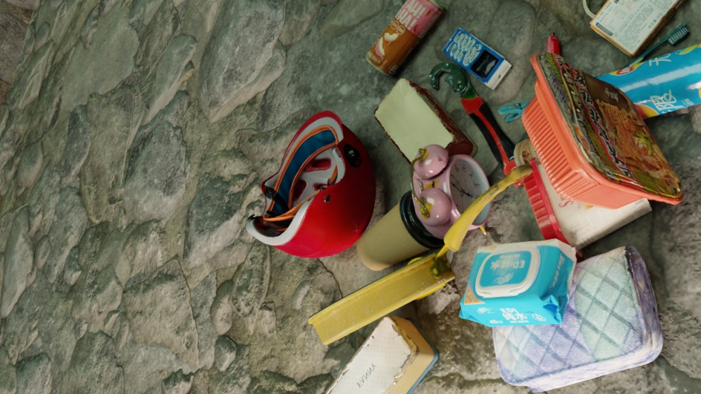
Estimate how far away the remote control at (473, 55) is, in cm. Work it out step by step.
Edge pixels: (450, 37), (504, 77)
Real size parallel to the image plane: about 10.2 cm
Apparent size = sqrt((504 - 450)^2 + (77 - 37)^2) = 67 px
Focal length: about 680 px
Depth = focal length * real size / apparent size = 680 * 10.2 / 67 = 103.5 cm
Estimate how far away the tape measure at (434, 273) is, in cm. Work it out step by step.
Edge pixels: (448, 259), (414, 300)
Real size parallel to the image plane: about 7.7 cm
Apparent size = sqrt((448 - 414)^2 + (300 - 259)^2) = 53 px
Depth = focal length * real size / apparent size = 680 * 7.7 / 53 = 98.8 cm
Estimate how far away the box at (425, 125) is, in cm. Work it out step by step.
Edge pixels: (403, 78), (469, 155)
Real size parallel to the image plane: about 15.3 cm
Apparent size = sqrt((469 - 403)^2 + (155 - 78)^2) = 101 px
Depth = focal length * real size / apparent size = 680 * 15.3 / 101 = 103.0 cm
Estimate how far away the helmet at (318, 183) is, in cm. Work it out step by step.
Edge pixels: (339, 118), (256, 239)
Real size parallel to the image plane: about 23.4 cm
Apparent size = sqrt((339 - 256)^2 + (239 - 118)^2) = 147 px
Depth = focal length * real size / apparent size = 680 * 23.4 / 147 = 108.2 cm
